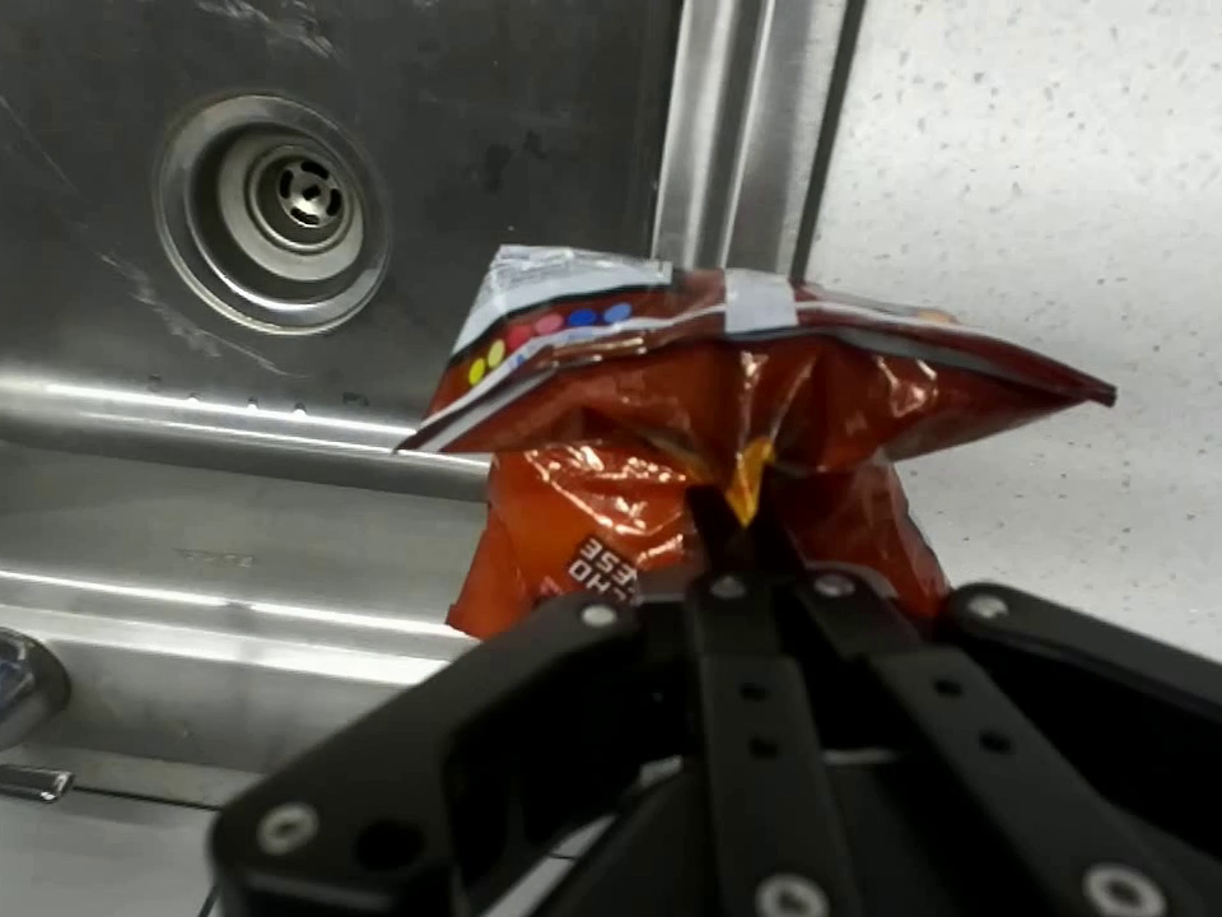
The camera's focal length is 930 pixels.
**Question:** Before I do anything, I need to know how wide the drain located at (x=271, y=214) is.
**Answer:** Around 114 mm

